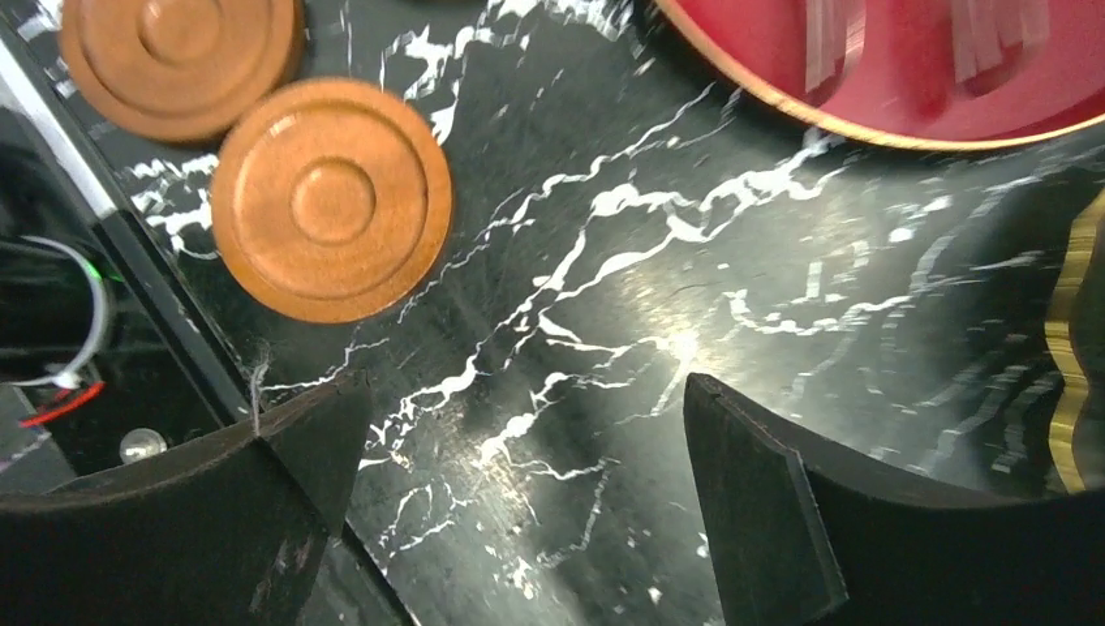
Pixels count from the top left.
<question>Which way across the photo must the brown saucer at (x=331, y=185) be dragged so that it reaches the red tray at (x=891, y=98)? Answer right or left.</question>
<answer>Right.</answer>
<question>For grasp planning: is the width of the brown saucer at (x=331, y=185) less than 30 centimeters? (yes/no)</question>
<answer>Yes.</answer>
